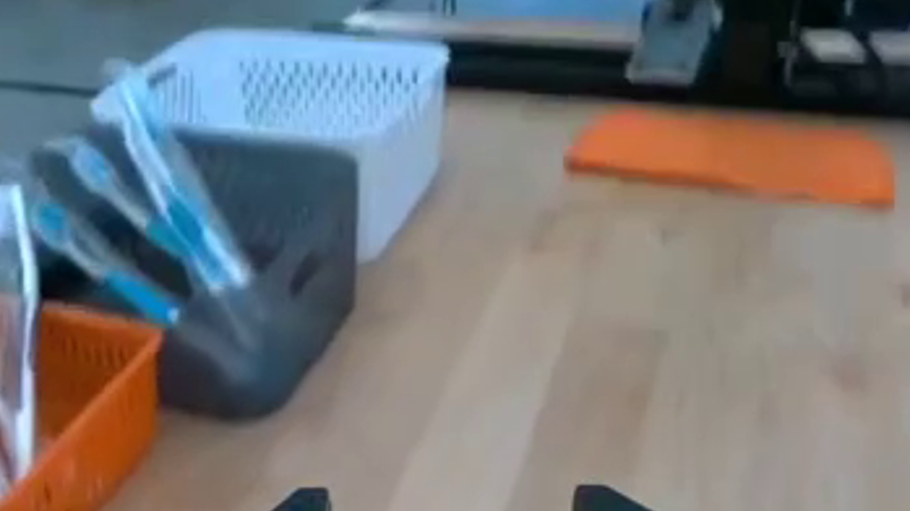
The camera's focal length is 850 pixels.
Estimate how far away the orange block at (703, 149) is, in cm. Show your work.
True span ≈ 19.9 cm
Endpoints: (582, 134), (893, 173)
Apparent span = √((893 - 582)² + (173 - 134)²) = 313 px
Depth = focal length · true span / apparent span = 850 · 19.9 / 313 = 54.0 cm
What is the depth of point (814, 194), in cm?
52.1
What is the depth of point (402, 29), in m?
0.812
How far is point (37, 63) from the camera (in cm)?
343.4
